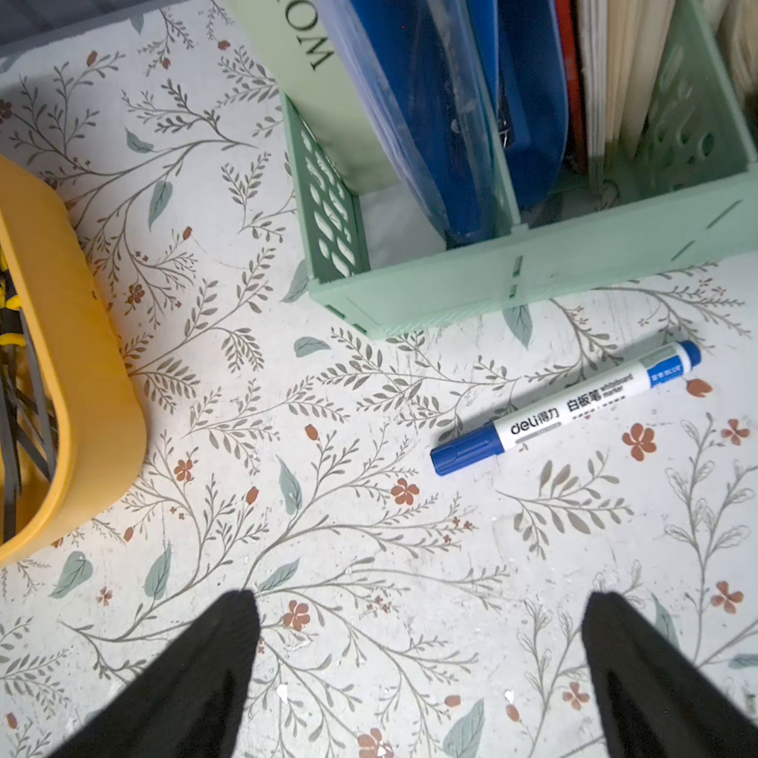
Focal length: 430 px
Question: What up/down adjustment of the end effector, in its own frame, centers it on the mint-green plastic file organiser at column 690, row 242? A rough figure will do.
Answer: Shift 5 centimetres up.

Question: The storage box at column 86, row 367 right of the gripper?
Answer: No

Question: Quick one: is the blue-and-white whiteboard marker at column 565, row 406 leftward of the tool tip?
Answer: No

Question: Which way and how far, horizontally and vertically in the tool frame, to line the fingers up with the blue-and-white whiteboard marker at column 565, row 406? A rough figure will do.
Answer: Move 7 centimetres right and 3 centimetres down.

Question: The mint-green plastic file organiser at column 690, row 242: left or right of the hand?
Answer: Looks like right.

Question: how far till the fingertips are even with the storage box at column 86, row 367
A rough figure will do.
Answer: About 15 centimetres, forward only.

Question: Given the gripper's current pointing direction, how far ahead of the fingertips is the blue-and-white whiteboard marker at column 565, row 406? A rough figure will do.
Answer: It's 13 centimetres.

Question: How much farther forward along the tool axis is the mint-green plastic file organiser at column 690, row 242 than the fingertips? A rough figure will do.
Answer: Around 14 centimetres forward.

